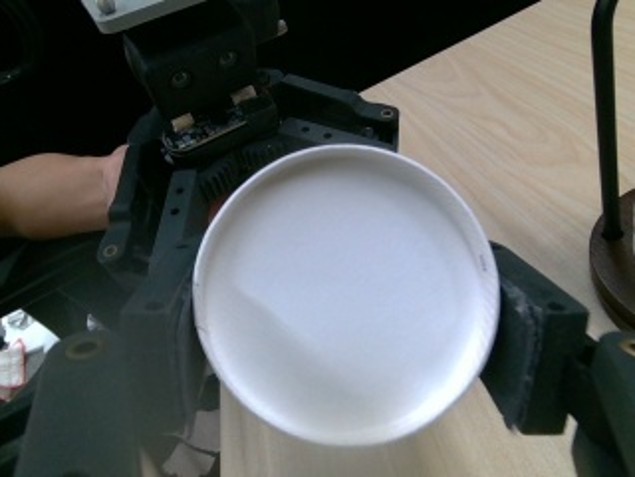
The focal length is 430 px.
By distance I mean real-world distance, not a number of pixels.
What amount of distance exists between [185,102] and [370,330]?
12.6 centimetres

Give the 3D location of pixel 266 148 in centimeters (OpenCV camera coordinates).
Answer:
(-2.1, -3.6, 17.2)

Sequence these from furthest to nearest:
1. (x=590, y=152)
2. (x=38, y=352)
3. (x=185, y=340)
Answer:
(x=38, y=352) > (x=590, y=152) > (x=185, y=340)

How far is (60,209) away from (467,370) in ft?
1.224

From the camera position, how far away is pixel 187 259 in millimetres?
82

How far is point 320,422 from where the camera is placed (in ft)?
0.244

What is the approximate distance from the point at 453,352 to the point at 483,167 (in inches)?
9.96

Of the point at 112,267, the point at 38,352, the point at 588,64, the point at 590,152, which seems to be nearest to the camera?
the point at 112,267

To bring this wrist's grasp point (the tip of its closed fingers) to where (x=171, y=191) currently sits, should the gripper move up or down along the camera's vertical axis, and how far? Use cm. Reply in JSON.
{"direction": "up", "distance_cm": 2.4}

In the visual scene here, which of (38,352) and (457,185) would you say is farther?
(38,352)

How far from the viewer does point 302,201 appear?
79 millimetres

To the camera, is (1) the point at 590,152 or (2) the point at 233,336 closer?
(2) the point at 233,336

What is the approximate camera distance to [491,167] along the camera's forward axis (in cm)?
30.0

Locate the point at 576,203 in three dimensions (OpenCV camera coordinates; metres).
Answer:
(0.146, -0.020, 0.250)

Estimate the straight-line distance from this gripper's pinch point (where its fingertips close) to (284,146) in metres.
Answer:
0.074

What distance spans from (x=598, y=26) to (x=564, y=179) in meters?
0.125

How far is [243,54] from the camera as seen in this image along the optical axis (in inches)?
6.38

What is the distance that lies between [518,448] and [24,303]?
395 millimetres

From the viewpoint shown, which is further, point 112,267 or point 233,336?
point 112,267

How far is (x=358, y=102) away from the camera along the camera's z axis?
0.174 meters

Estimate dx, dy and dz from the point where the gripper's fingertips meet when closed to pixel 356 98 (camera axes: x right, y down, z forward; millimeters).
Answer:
(13, -63, 62)

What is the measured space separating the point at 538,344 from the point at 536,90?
1.079 ft

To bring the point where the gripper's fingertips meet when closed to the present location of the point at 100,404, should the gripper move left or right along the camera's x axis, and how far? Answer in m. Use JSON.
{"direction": "left", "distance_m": 0.029}

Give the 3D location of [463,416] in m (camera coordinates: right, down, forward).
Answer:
(0.064, 0.078, 0.193)

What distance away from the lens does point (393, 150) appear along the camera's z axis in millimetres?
164

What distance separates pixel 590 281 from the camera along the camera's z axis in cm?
21.4

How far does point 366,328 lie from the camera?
0.078 metres
